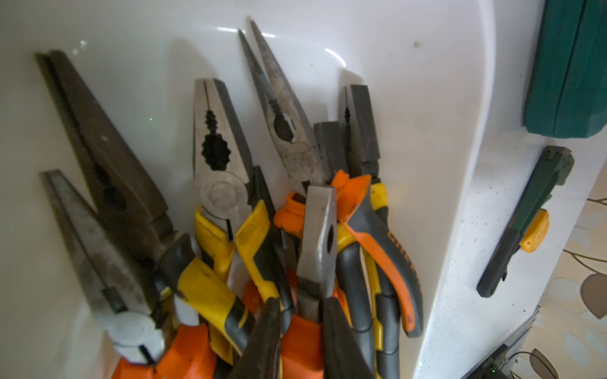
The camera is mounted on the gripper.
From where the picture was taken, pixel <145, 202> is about 8 centimeters away.
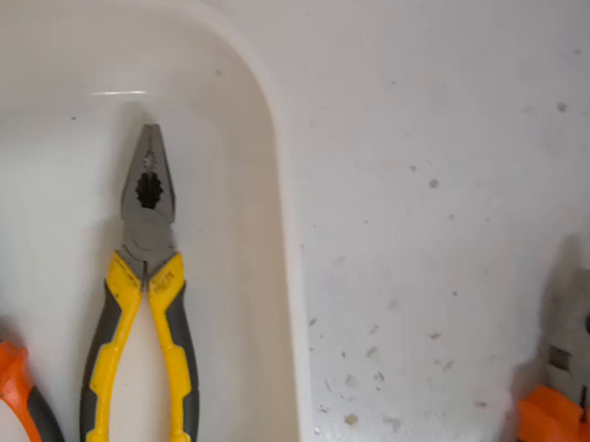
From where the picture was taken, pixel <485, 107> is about 25 centimeters away.
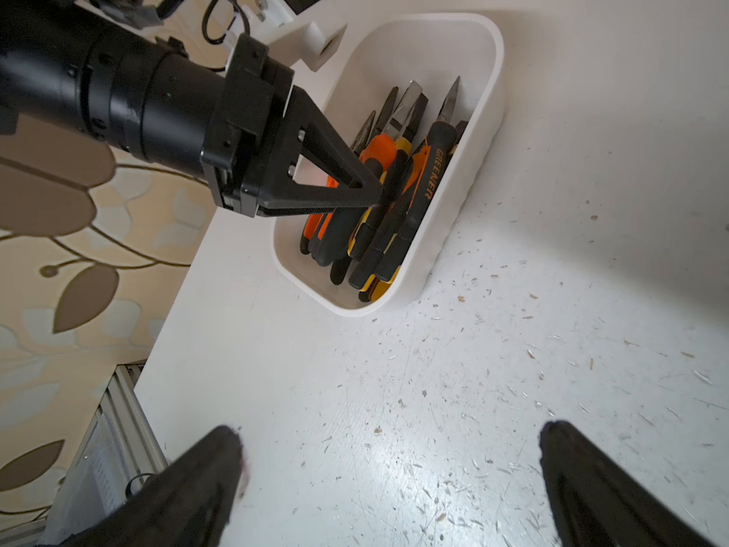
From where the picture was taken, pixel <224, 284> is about 45 centimeters away.
